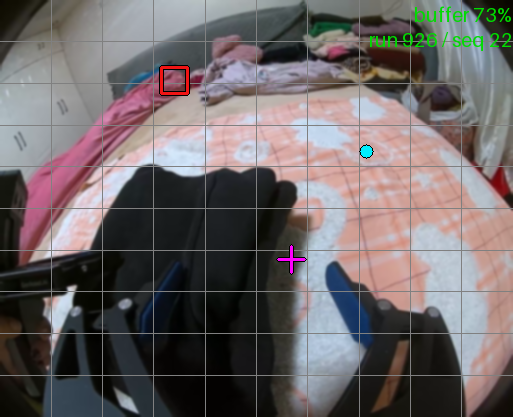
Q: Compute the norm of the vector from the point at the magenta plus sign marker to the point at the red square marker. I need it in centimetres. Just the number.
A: 157.0
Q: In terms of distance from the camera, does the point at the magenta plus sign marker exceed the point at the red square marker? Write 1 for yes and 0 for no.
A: 0
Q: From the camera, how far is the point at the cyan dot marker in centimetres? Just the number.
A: 24.9
